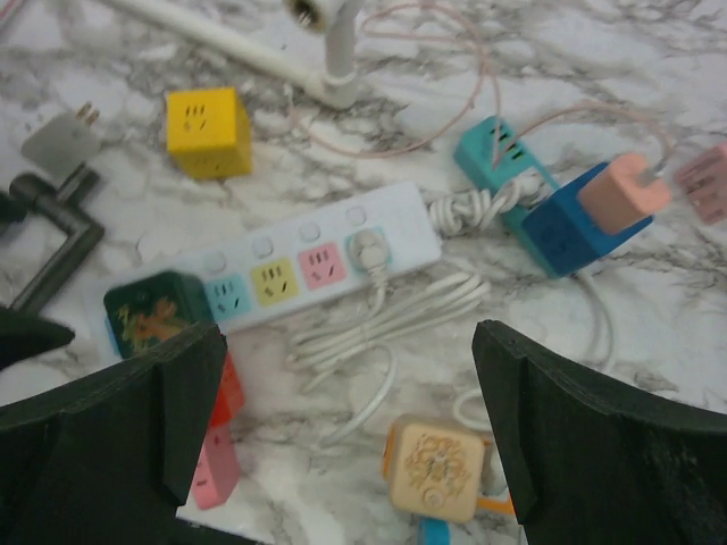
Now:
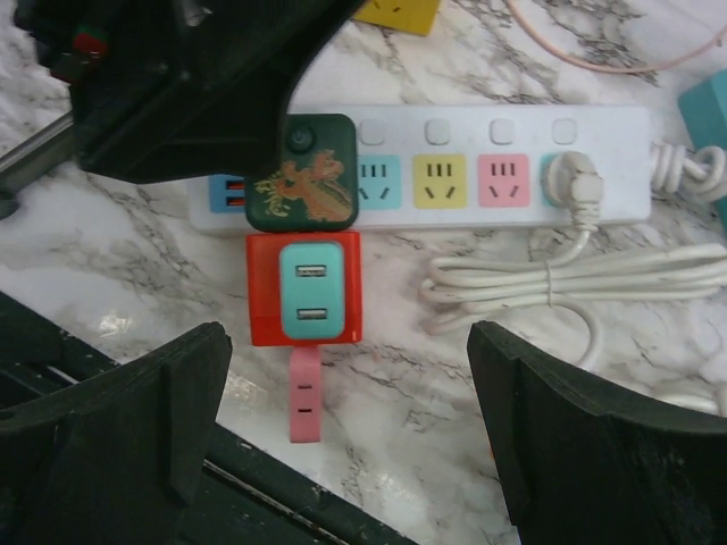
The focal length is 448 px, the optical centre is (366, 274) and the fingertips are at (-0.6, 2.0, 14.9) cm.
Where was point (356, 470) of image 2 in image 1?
[279, 519]
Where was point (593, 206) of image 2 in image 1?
[379, 268]
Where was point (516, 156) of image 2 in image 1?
[325, 245]
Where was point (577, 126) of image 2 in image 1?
[364, 209]
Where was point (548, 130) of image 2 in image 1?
[343, 219]
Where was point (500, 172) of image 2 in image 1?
[317, 260]
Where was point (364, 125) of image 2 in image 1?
[207, 259]
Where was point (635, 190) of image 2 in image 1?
[424, 240]
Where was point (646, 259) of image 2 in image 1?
[413, 298]
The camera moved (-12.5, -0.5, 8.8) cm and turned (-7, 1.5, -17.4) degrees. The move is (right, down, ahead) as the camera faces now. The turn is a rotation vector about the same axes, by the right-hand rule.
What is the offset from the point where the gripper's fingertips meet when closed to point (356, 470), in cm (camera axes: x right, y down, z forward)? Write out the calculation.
Match in image 1: (279, 519)
Lens distortion: small
Without the rotation = (279, 519) rotated by (7, -1.5, 17.4) degrees = (213, 418)
Parallax in x = 213 - 356 = -143 px
Pixels from centre = 213 - 366 = -153 px
Depth = (focal length × move right - pixels from centre × move ahead) / parallax = (448 × (-12.5) - (-153) × 8.8) / (-143) = (-5600 - (-1346.4)) / (-143) = -4253.6 / (-143) = 29.7 cm
Right of the camera = (x - centre x) × depth / focal length = (356 - 366) × 29.7 / 448 = -0.7 cm
Down from the camera = (y - centre y) × depth / focal length = (470 - 274) × 29.7 / 448 = 13.0 cm
From the fingertips = (right, down, depth) - fingertips = (-0.7, 13.0, 29.7) - (-0.6, 2.0, 14.9) = (-0.1, 11.0, 14.8) cm
Between the fingers? no
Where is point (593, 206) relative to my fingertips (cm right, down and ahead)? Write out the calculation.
Match in image 1: (379, 268)
Lens distortion: small
Without the rotation = (379, 268) rotated by (7, -1.5, 17.4) degrees = (377, 216)
Parallax in x = 377 - 593 = -216 px
Pixels from centre = 377 - 366 = 11 px
Depth = (focal length × move right - pixels from centre × move ahead) / parallax = (448 × (-12.5) - 11 × 8.8) / (-216) = (-5600 - 96.8) / (-216) = -5696.8 / (-216) = 26.4 cm
Right of the camera ≈ 13.5 cm
Down from the camera ≈ -4.1 cm
From the fingertips = (right, down, depth) - fingertips = (13.5, -4.1, 26.4) - (-0.6, 2.0, 14.9) = (14.1, -6.1, 11.5) cm
Between the fingers? no
